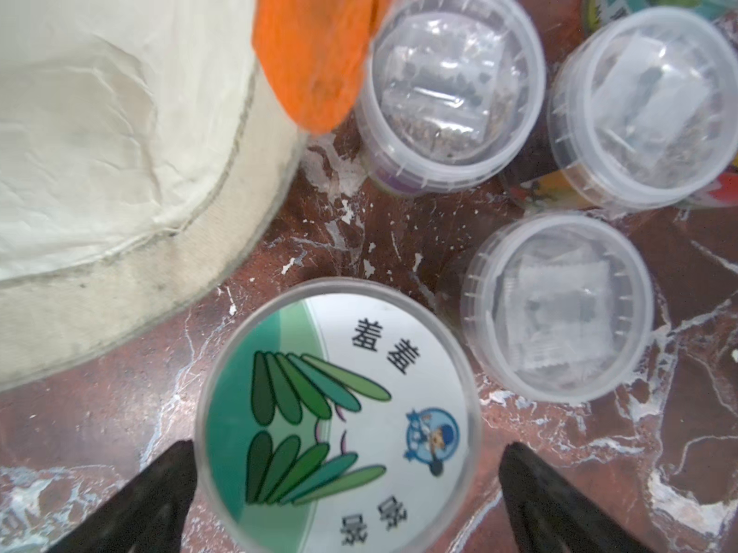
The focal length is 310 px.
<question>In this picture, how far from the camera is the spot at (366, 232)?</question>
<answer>18 cm</answer>
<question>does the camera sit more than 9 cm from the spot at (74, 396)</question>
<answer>Yes</answer>
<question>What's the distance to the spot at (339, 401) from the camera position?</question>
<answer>9 cm</answer>
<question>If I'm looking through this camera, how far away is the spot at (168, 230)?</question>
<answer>10 cm</answer>
